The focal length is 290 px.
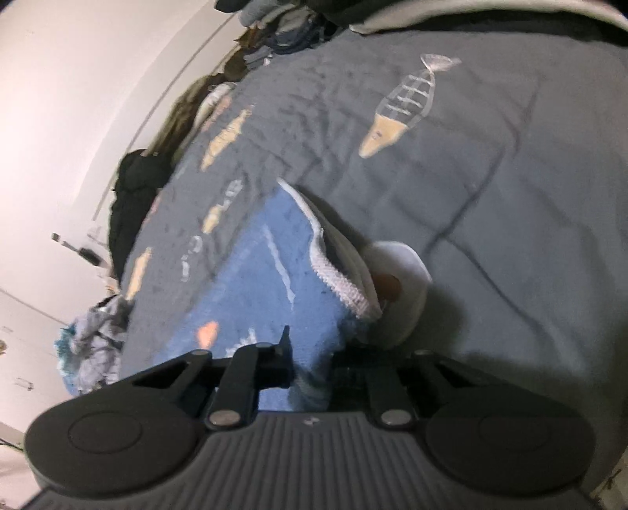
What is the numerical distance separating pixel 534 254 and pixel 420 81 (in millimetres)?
192

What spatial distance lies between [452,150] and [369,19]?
298mm

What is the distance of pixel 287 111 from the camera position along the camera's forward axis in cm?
43.8

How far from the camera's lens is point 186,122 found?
47.20 inches

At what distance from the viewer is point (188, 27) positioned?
1134 millimetres

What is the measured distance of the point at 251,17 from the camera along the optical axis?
1.856 feet

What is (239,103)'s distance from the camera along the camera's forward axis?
849 mm

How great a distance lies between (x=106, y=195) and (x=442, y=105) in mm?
1913

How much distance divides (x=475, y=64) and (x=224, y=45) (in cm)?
164.7

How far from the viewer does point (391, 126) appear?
22.0 centimetres

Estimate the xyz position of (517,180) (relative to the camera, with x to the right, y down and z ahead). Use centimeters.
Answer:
(11.2, -4.5, 12.5)

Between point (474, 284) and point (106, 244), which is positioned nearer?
point (474, 284)

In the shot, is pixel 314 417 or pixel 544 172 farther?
pixel 544 172

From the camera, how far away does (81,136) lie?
1.23 metres

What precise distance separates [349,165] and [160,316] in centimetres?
41.9

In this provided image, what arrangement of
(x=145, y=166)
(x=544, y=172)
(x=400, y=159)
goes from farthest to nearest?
(x=145, y=166) → (x=400, y=159) → (x=544, y=172)

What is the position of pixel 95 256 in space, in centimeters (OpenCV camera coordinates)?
(-157.5, -5.2, 169.9)

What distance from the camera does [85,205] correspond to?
4.764 ft

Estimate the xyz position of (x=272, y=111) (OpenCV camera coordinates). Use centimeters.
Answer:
(-7.6, -29.6, 50.9)

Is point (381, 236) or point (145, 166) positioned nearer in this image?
point (381, 236)

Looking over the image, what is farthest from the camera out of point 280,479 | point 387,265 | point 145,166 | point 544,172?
point 145,166

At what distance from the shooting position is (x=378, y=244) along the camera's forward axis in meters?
0.18

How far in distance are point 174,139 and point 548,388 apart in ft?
4.93
